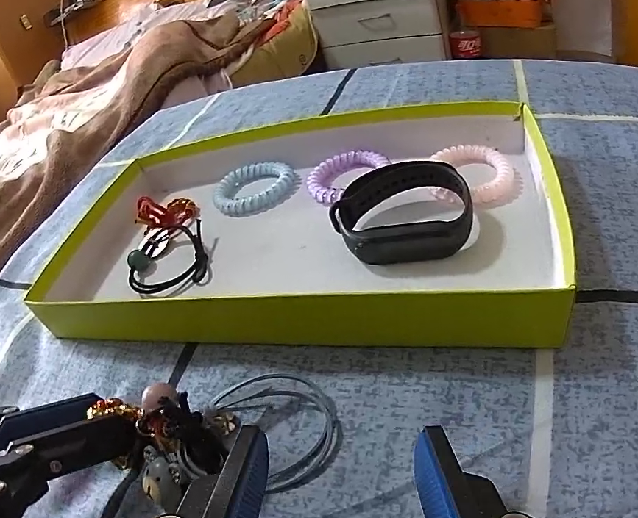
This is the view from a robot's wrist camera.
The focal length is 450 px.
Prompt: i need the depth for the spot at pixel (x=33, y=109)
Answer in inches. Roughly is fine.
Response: Approximately 55 in.

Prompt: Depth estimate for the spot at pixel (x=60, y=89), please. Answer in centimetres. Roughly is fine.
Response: Approximately 150 cm.

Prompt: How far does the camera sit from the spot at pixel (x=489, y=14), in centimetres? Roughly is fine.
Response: Approximately 129 cm.

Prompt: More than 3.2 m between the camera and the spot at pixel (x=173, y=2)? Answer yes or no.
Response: No.

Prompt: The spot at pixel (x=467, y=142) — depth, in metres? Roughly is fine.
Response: Approximately 0.26 m.

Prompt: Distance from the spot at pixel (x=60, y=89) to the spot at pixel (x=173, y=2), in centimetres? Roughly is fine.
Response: Approximately 61 cm.

